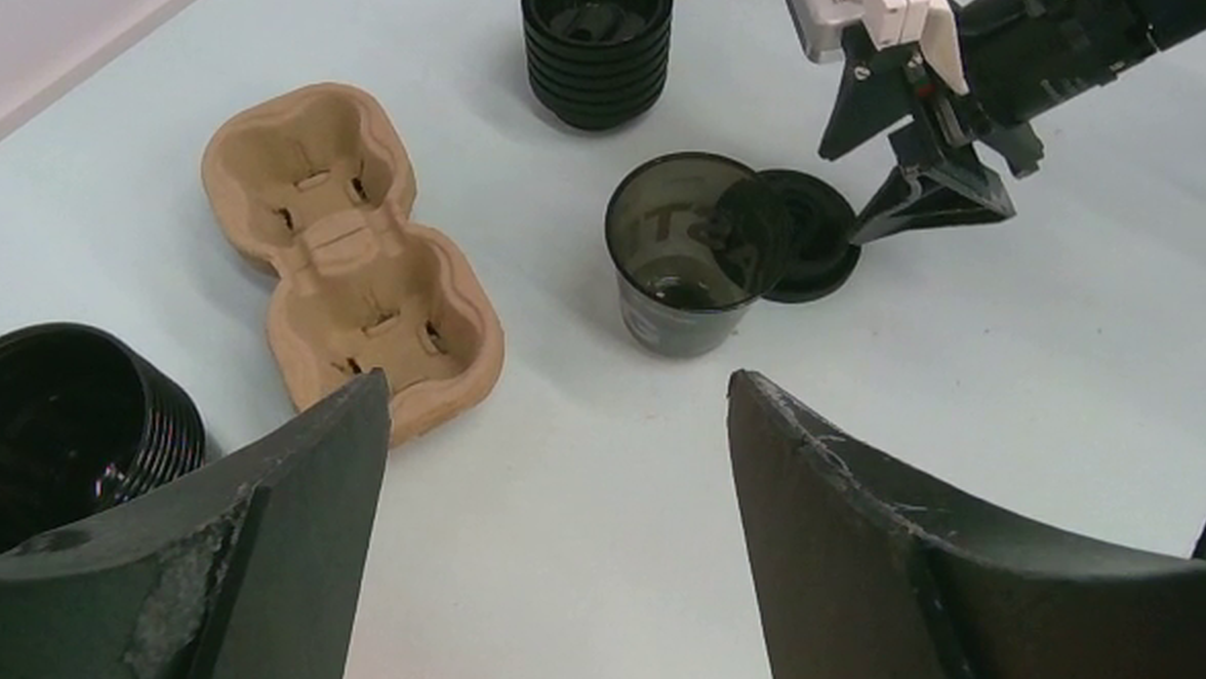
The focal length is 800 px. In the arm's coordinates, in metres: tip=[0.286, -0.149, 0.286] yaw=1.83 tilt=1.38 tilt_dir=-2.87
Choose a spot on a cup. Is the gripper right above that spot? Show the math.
Cup: pixel (696, 230)
Going straight down, the gripper lands at: (579, 605)
Gap right in the image ≈ 0.064 m
Gap up in the image ≈ 0.181 m
Image right, in the arm's axes = (cos(yaw), sin(yaw)) = (cos(1.83), sin(1.83)) = (-0.256, 0.967)
Image up, in the arm's axes = (-sin(yaw), cos(yaw)) = (-0.967, -0.256)
Move = gap right · image right + gap up · image up = 0.064 · (-0.256, 0.967) + 0.181 · (-0.967, -0.256) = (-0.191, 0.016) m
Target = tip + move = (0.286, -0.149) + (-0.191, 0.016) = (0.095, -0.133) m
Distance to move = √((-0.191)² + 0.016²) = 0.192 m
Lined up (within 0.02 m)? 0.192 ≥ 0.02, so no
